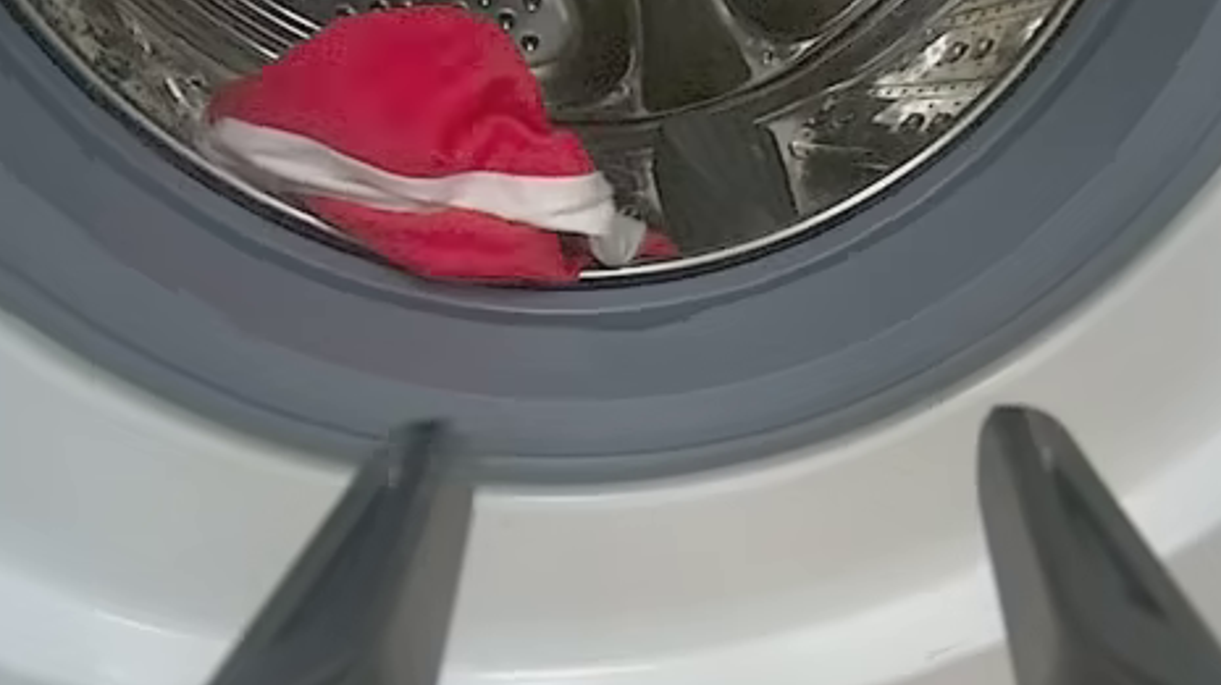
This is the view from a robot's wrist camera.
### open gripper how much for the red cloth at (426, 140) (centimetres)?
7.3 cm

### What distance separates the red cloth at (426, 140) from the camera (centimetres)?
36.0 cm

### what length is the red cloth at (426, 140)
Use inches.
4.4 in

